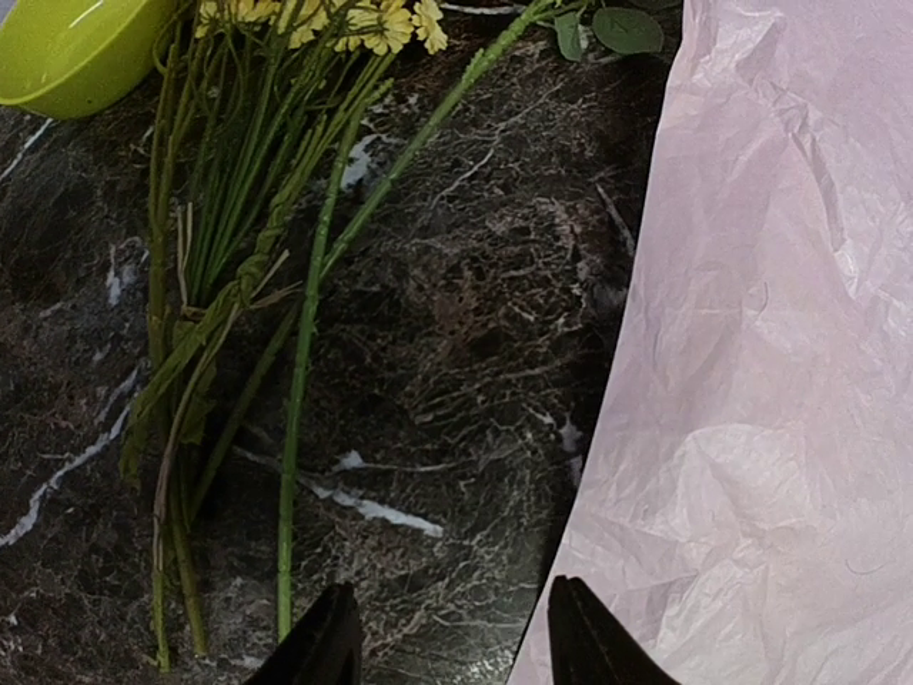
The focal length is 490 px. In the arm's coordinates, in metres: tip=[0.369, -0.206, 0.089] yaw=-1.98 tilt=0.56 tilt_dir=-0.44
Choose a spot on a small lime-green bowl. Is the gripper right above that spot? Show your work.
Small lime-green bowl: at (74, 56)
Where the gripper would land: (450, 526)
Gap right in the picture ~ -0.198 m
Gap up in the picture ~ 0.225 m
Picture right, in the arm's axes = (cos(yaw), sin(yaw)) = (cos(-1.98), sin(-1.98)) = (-0.398, -0.917)
Picture up, in the arm's axes = (-sin(yaw), cos(yaw)) = (0.917, -0.398)
Move = gap right * picture right + gap up * picture up = -0.198 * (-0.398, -0.917) + 0.225 * (0.917, -0.398) = (0.285, 0.092) m
Goal = tip + move = (0.369, -0.206) + (0.285, 0.092) = (0.654, -0.114) m
Length of the move = sqrt(0.285**2 + 0.092**2) = 0.299 m
Lined up (within 0.02 m)? 0.299 >= 0.02, so no
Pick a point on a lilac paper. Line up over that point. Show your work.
Lilac paper: at (739, 527)
Where the gripper would land: (450, 526)
Gap right in the picture ~ 0.116 m
Gap up in the picture ~ -0.011 m
Picture right, in the arm's axes = (cos(yaw), sin(yaw)) = (cos(-1.98), sin(-1.98)) = (-0.398, -0.917)
Picture up, in the arm's axes = (-sin(yaw), cos(yaw)) = (0.917, -0.398)
Move = gap right * picture right + gap up * picture up = 0.116 * (-0.398, -0.917) + (-0.011) * (0.917, -0.398) = (-0.056, -0.102) m
Goal = tip + move = (0.369, -0.206) + (-0.056, -0.102) = (0.313, -0.308) m
Length of the move = sqrt((-0.056)**2 + (-0.102)**2) = 0.116 m
Lined up before the move (within 0.02 m)? 0.116 >= 0.02, so no
